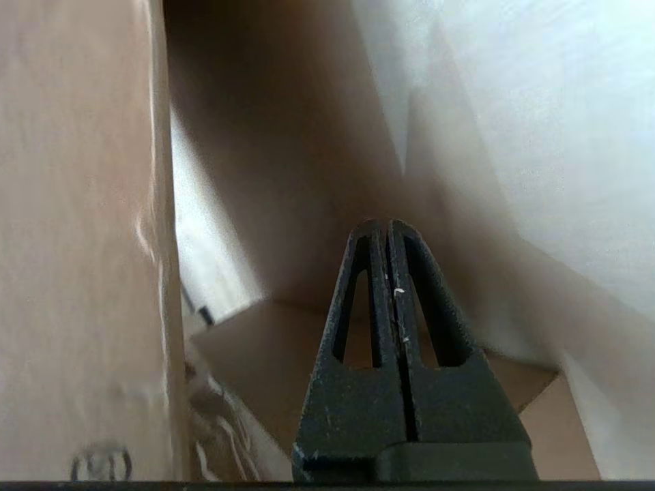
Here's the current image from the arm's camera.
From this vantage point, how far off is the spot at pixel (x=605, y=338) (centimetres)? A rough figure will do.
Roughly 15 cm
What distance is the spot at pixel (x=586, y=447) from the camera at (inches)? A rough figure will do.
Roughly 7 in
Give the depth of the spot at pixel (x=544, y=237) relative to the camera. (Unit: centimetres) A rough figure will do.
Roughly 16 cm
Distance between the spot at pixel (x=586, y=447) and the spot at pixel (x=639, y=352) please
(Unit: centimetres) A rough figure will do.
Roughly 5 cm
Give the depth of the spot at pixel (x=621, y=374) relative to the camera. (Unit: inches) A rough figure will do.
Roughly 6 in
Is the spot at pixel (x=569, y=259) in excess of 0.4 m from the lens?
No
